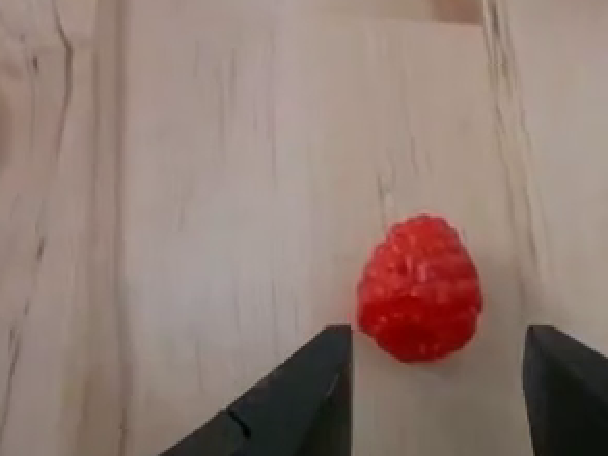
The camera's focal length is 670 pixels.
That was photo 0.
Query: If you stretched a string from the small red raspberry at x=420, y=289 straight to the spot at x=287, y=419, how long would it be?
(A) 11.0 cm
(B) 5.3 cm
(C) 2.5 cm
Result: B
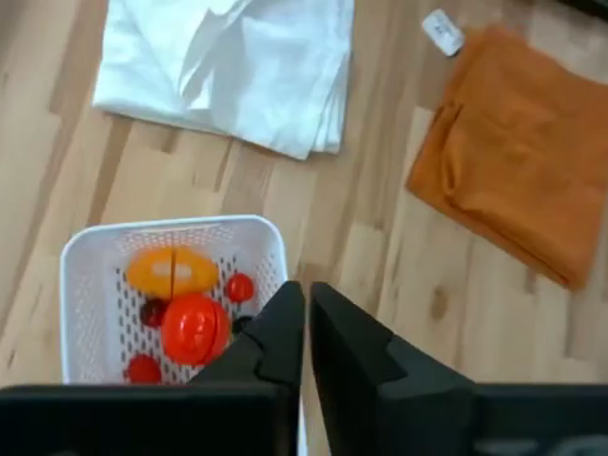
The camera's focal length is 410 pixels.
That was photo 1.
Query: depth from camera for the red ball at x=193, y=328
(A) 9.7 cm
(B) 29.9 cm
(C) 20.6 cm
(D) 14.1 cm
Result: B
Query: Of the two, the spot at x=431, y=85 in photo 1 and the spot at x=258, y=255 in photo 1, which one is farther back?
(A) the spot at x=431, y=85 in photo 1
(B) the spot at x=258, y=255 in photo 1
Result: A
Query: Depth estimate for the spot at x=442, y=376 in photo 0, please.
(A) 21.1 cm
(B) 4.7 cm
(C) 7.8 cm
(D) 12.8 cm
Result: D
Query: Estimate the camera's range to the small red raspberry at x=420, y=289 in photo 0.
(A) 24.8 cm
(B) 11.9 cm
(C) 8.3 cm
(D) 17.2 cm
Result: B
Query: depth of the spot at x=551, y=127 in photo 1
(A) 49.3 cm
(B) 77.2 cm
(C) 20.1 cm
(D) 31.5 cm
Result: A
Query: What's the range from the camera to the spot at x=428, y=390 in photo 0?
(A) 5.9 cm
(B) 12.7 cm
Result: B
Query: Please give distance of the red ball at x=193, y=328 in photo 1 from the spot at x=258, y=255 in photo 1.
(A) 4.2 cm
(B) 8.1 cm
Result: B
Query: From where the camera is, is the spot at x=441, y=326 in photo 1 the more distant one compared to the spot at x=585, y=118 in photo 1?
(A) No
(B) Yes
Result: A
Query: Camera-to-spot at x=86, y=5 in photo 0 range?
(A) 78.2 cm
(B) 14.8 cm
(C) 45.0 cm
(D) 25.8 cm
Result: B
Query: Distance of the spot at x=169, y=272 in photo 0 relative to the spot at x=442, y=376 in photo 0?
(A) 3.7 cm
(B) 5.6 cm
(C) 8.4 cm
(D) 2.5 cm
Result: B
